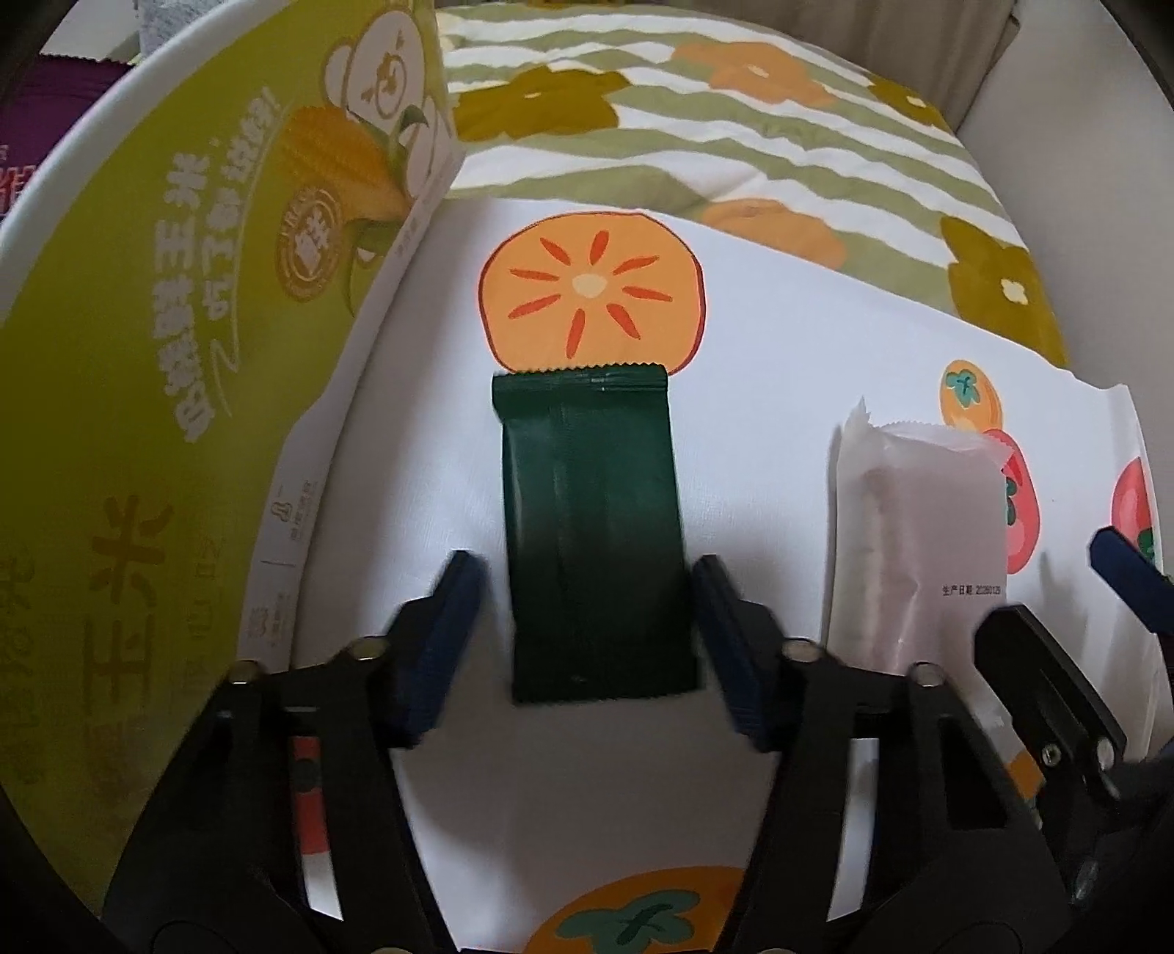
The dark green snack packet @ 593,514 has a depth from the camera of 11.1 centimeters.
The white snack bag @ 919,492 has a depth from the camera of 9.4 centimeters.
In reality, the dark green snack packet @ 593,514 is 4.3 centimeters wide.
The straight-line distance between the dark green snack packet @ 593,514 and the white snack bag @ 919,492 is 8.7 centimeters.
